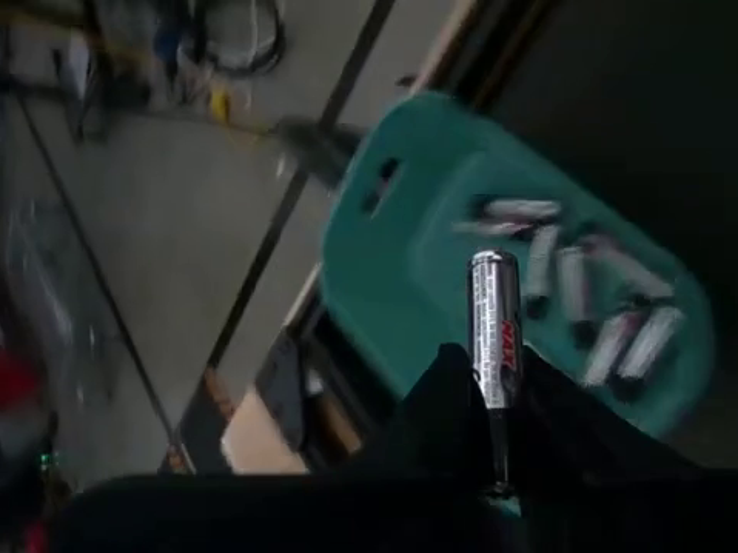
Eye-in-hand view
Question: I'm curious how long the silvery battery at pixel (492, 330) is.
(A) 30 millimetres
(B) 66 millimetres
(C) 14 millimetres
Answer: (A)

Question: How far does the camera sit from the silvery battery at pixel (492, 330)?
(A) 171 millimetres
(B) 94 millimetres
Answer: (B)

Question: The silvery battery at pixel (492, 330) from the teal tray at pixel (396, 264), distance?
(A) 90 millimetres
(B) 320 millimetres
(C) 169 millimetres
Answer: (C)

Question: So how far away from us is the teal tray at pixel (396, 264) in this picture?
(A) 425 millimetres
(B) 158 millimetres
(C) 259 millimetres
Answer: (C)

